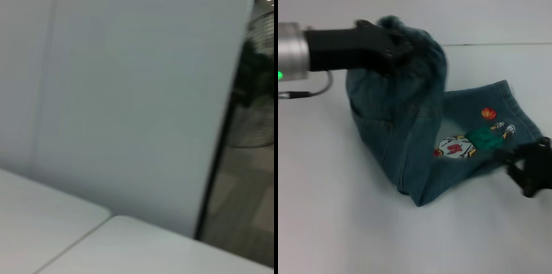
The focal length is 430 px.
### Determine whether the white partition located at (104, 84) is located at a distance greater than 53 centimetres from the camera.
A) Yes B) No
A)

### Determine whether the spot at pixel (21, 64) is located at a distance greater than 200 centimetres from the camera.
A) No B) Yes
A)

### Determine whether the spot at pixel (269, 256) is located at a distance greater than 100 centimetres from the camera.
A) Yes B) No
A)

### Determine whether the spot at pixel (104, 158) is located at a distance greater than 40 centimetres from the camera.
A) Yes B) No
A)

### Determine whether the spot at pixel (70, 115) is located at a distance greater than 200 centimetres from the camera.
A) No B) Yes
A)

### Determine whether the spot at pixel (64, 250) is located at a distance greater than 100 centimetres from the camera.
A) Yes B) No
B)

### What's the camera's distance to the spot at pixel (111, 103)?
A) 28.3 centimetres B) 89.3 centimetres C) 60.9 centimetres D) 41.5 centimetres
B)

### what is distance of the spot at pixel (39, 119) to the camera
A) 651.0 centimetres B) 343.8 centimetres C) 181.6 centimetres D) 95.9 centimetres
D)

